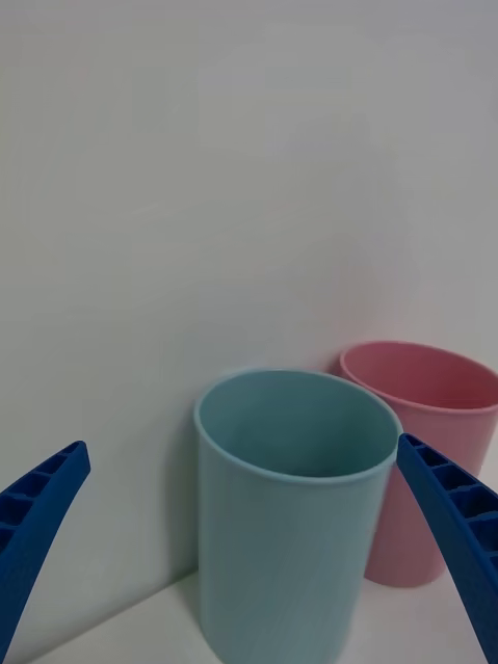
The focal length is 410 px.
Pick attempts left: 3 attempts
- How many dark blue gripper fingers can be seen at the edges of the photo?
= There are two dark blue gripper fingers.
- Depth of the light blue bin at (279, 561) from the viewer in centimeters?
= 29.1
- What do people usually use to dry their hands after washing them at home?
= A towel
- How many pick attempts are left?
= 3 attempts
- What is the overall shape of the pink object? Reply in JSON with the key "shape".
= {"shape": "cylinder"}
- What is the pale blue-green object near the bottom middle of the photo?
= It is an open-topped bin or cup.
